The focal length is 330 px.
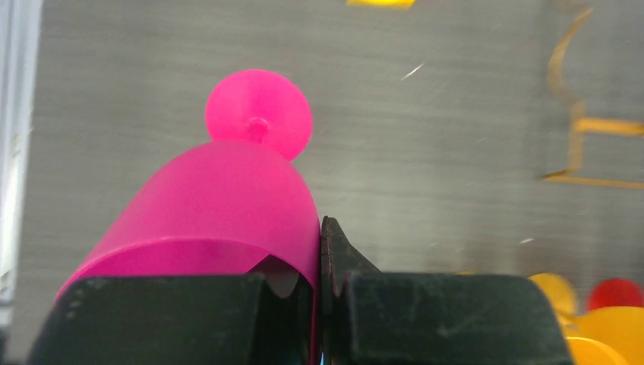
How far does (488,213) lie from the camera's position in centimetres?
38.4

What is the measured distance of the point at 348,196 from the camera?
14.91 inches

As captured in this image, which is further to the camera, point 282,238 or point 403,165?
point 403,165

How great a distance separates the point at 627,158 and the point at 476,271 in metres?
0.228

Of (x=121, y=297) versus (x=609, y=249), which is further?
(x=609, y=249)

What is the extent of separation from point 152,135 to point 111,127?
0.155ft

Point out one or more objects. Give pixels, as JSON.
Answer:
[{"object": "pink wine glass", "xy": [228, 205]}]

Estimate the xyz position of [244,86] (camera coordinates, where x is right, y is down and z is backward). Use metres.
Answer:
(-0.051, -0.063, -0.213)

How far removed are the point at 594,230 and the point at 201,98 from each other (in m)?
0.488

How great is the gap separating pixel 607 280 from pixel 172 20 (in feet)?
1.958

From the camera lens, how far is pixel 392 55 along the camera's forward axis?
380mm

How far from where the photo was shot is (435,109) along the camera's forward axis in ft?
1.253

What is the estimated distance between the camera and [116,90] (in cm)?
37.0

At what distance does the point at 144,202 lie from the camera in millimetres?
92

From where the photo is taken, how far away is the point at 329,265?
0.091m

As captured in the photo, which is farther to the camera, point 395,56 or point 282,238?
point 395,56

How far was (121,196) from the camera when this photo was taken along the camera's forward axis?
37.0cm

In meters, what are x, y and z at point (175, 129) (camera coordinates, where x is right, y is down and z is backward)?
(-0.167, -0.061, -0.372)
